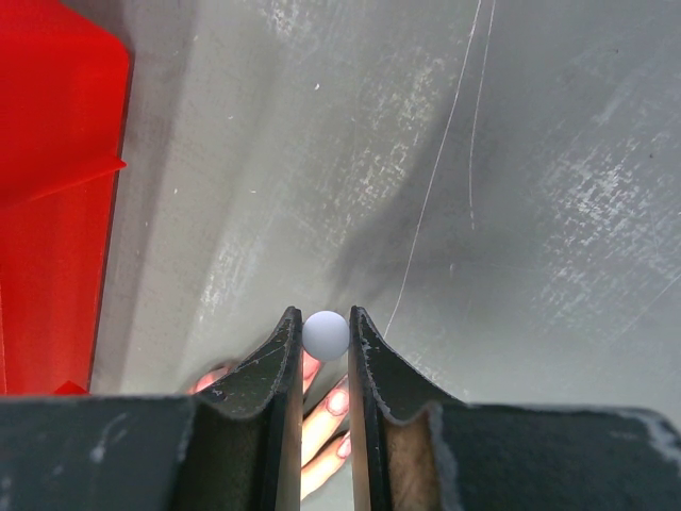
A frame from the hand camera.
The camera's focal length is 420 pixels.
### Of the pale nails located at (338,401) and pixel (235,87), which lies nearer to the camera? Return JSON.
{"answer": "pixel (235,87)"}

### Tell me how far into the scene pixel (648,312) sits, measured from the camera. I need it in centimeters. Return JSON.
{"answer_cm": 13.3}

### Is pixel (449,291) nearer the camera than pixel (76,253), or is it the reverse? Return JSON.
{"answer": "pixel (449,291)"}

